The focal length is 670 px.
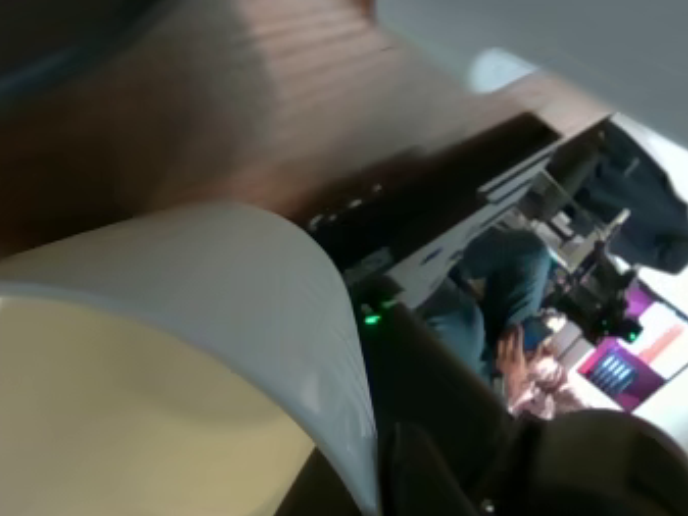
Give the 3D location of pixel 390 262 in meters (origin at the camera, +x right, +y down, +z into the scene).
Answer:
(0.016, 0.001, 0.229)

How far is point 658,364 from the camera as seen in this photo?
2444 mm

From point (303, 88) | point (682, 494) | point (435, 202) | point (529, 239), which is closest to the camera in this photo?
point (303, 88)

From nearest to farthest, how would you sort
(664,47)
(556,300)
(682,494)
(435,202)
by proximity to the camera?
(664,47), (682,494), (435,202), (556,300)

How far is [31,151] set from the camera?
113 mm

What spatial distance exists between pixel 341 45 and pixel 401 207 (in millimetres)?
109

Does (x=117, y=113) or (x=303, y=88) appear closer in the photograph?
(x=117, y=113)

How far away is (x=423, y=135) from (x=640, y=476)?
0.449 ft

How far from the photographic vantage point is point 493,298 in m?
1.685

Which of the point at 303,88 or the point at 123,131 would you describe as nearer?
the point at 123,131

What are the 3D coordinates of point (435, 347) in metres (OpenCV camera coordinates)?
(0.030, 0.029, 0.216)

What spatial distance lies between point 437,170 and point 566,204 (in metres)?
2.936

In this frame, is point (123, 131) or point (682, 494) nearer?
point (123, 131)

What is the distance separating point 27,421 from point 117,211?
4.6 centimetres

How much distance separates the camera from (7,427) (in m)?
0.115

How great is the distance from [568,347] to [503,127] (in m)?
1.829

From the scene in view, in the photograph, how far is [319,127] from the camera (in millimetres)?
183

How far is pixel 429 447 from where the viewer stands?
0.278 ft

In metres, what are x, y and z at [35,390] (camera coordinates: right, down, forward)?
(-0.054, 0.023, 0.120)

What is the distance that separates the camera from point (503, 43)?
0.137 meters

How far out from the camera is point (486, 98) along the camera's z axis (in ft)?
0.913

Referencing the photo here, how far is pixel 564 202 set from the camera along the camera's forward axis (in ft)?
9.995

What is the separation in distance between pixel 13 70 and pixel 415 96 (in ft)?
0.509
